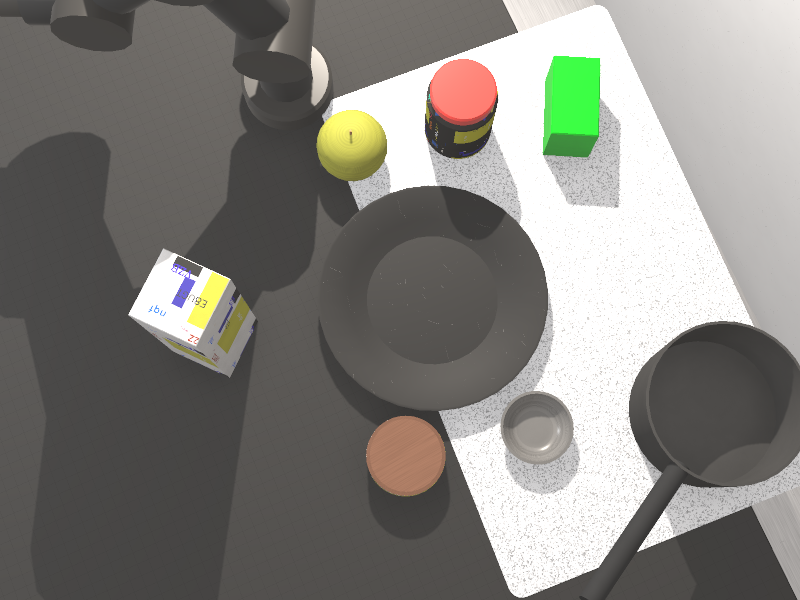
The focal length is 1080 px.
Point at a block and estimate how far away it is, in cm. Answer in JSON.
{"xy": [571, 106], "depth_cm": 119.6}
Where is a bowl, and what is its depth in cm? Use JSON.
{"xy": [537, 427], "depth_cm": 118.8}
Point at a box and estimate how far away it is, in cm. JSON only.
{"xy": [195, 312], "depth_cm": 100.4}
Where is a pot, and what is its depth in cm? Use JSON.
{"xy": [707, 423], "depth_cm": 119.0}
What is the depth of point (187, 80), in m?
1.276
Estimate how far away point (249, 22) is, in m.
1.046
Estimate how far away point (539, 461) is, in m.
1.162
